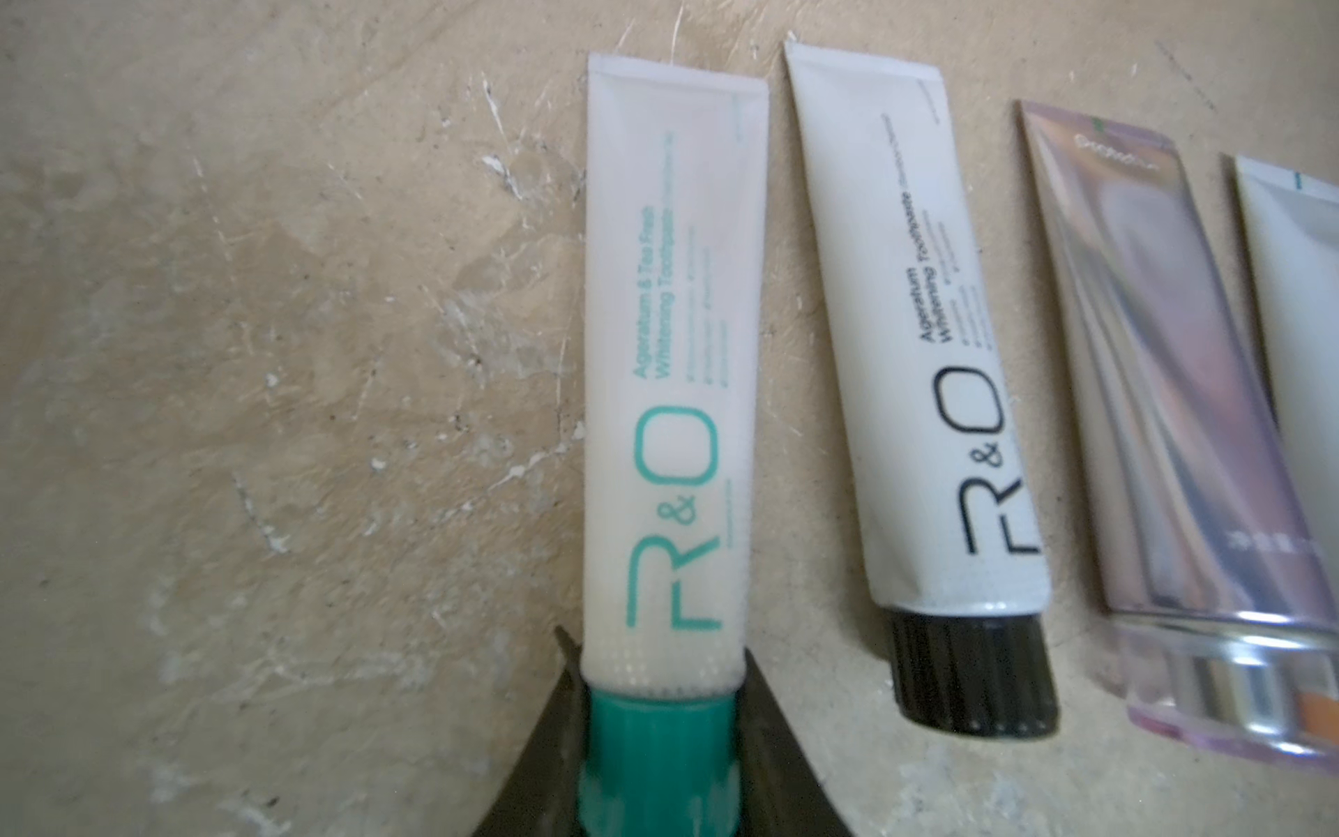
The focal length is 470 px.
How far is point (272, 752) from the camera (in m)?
0.09
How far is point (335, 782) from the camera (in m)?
0.09
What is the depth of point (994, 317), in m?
0.13
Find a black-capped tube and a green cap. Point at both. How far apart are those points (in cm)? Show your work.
Black-capped tube: at (936, 364), depth ≈ 9.7 cm
Green cap: at (657, 762), depth ≈ 7.1 cm
Difference across the image ≈ 8.2 cm
Depth difference = 9.7 - 7.1 = 2.6 cm
Straight-line distance = √(difference across the image² + depth difference²) = √(8.2² + 2.6²) = 8.6 cm
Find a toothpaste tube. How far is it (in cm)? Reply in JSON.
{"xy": [674, 364], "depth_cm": 9.1}
